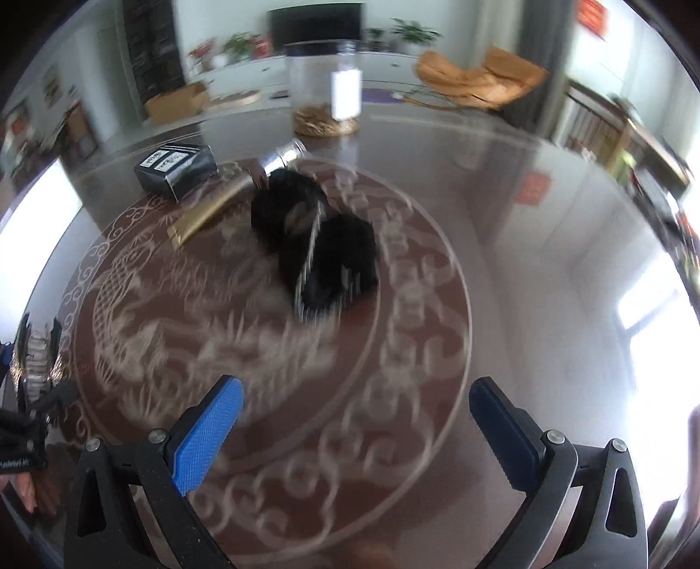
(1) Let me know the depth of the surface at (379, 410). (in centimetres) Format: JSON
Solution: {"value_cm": 11.9}
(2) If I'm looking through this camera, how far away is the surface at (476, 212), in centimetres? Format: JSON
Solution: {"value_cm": 19.8}
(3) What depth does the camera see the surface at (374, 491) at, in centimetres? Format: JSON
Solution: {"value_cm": 9.9}
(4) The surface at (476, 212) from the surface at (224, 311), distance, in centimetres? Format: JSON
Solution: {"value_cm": 20.1}
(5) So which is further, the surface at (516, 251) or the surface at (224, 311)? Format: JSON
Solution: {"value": "surface at (516, 251)"}
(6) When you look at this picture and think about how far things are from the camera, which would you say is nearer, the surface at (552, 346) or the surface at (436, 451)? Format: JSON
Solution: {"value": "surface at (436, 451)"}
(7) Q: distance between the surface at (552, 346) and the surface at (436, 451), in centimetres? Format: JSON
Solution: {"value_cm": 10.0}
